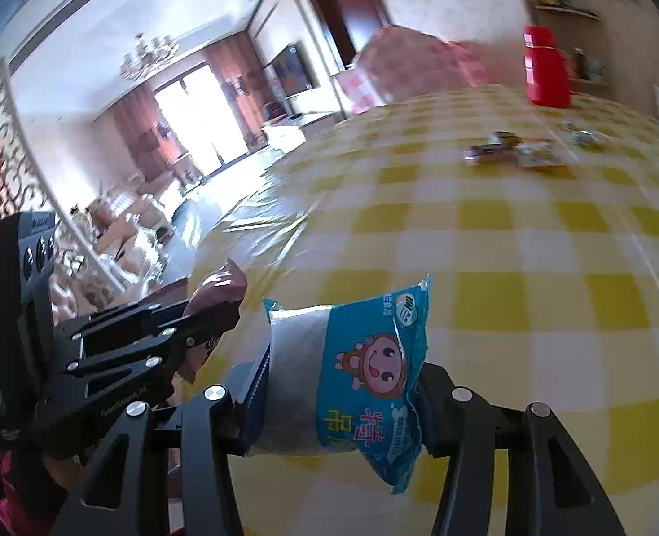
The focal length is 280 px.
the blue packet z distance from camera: 86 mm
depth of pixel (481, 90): 711 mm
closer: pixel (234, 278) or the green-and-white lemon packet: no green-and-white lemon packet in this image
